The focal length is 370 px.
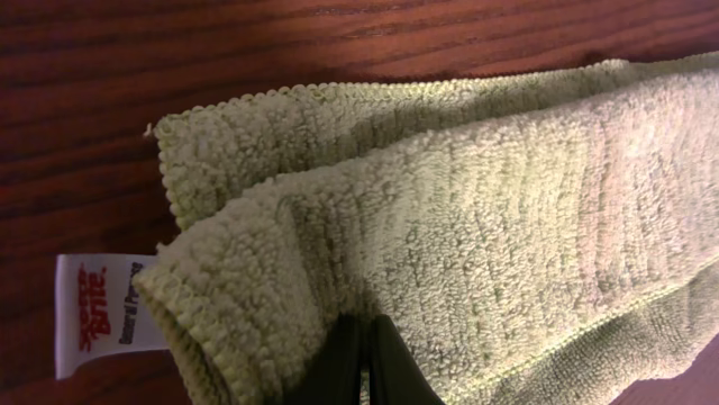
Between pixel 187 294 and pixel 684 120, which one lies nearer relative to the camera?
pixel 187 294

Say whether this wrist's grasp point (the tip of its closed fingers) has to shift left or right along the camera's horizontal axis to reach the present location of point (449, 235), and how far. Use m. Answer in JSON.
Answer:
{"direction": "right", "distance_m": 0.025}

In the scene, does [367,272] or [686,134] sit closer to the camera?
[367,272]

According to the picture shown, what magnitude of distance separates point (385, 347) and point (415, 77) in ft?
0.246

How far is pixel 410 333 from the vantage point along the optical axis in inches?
3.83

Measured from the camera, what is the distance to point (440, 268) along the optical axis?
0.330 ft

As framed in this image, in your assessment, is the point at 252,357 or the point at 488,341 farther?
the point at 488,341

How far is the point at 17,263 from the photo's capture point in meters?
0.070

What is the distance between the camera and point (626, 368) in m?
0.130

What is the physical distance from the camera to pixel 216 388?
6.9 cm

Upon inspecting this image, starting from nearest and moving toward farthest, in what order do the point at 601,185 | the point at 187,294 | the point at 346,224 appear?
the point at 187,294 < the point at 346,224 < the point at 601,185

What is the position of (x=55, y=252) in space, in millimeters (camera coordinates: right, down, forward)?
(-62, 10, 73)

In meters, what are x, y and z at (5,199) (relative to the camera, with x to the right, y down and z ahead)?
(-0.068, -0.001, 0.069)

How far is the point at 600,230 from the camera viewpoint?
0.130m

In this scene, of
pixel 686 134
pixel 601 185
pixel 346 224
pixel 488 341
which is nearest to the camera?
pixel 346 224

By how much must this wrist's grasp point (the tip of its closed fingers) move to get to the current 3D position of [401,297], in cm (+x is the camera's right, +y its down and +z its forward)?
(1.1, -0.9, 0.1)

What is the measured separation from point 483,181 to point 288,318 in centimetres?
6.5

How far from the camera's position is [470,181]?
0.336 ft

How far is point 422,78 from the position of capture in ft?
0.356

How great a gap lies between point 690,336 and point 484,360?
0.345 feet

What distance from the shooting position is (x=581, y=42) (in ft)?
0.455

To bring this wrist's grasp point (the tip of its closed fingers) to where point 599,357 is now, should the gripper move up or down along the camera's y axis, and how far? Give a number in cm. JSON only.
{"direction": "down", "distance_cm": 2.0}

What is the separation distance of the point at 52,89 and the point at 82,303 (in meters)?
0.043

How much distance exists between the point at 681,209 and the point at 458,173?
12.0cm

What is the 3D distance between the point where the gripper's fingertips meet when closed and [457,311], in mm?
29

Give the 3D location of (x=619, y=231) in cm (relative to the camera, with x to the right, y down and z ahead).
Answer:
(9.6, 1.0, 13.4)
